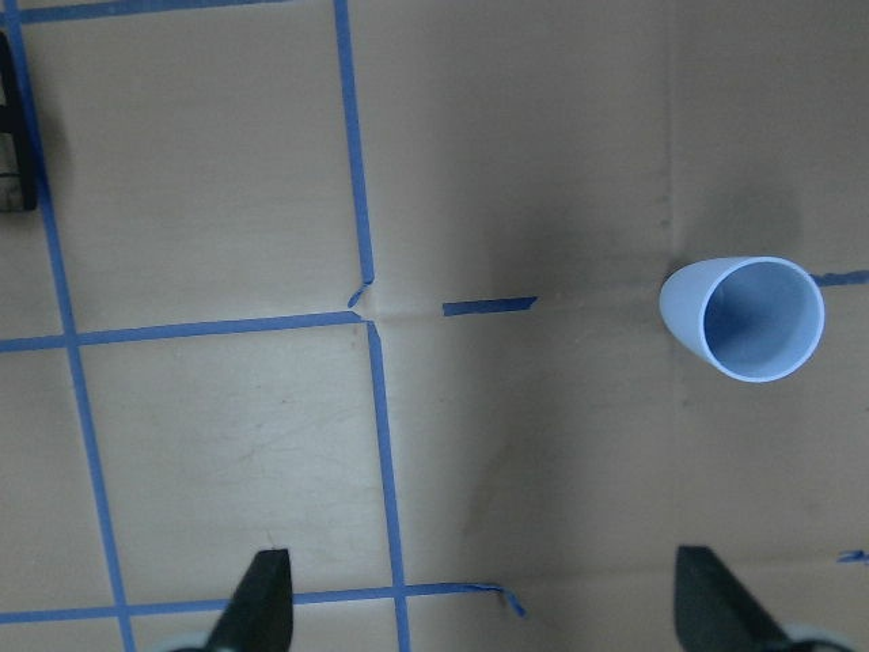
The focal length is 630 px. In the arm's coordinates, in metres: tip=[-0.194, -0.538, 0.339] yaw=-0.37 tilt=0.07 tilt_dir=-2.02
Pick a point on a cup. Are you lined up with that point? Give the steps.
Cup: pixel (747, 313)
Spot straight below the gripper: (456, 327)
Gap right in the picture ≈ 0.215 m
Gap up in the picture ≈ 0.014 m
Picture right, in the arm's axes = (cos(yaw), sin(yaw)) = (cos(-0.37), sin(-0.37)) = (0.932, -0.362)
Picture up, in the arm's axes = (-sin(yaw), cos(yaw)) = (0.362, 0.932)
Move = gap right × picture right + gap up × picture up = 0.215 × (0.932, -0.362) + 0.014 × (0.362, 0.932) = (0.205, -0.065) m
New position = tip + move = (-0.194, -0.538) + (0.205, -0.065) = (0.011, -0.603) m
Distance to move = √(0.205² + (-0.065)²) = 0.215 m
Lined up (within 0.02 m)? 0.215 ≥ 0.02, so no
